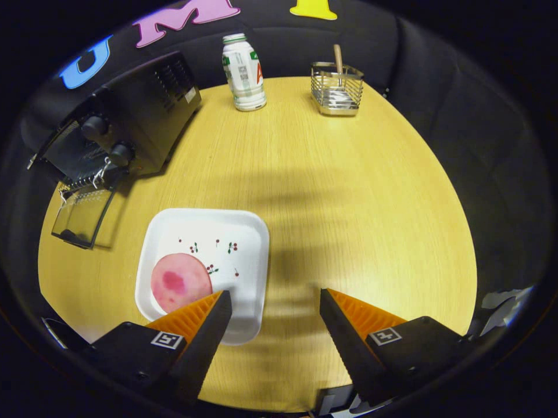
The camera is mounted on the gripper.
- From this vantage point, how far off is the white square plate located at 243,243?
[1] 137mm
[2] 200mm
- 2
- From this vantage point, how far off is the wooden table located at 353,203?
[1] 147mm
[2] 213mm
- 2
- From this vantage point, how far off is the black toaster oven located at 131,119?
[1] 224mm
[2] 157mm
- 2
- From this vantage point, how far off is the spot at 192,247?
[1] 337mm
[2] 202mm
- 2
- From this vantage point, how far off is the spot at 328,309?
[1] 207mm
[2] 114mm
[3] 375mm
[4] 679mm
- 2
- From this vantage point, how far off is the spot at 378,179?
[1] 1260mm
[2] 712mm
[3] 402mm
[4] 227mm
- 4
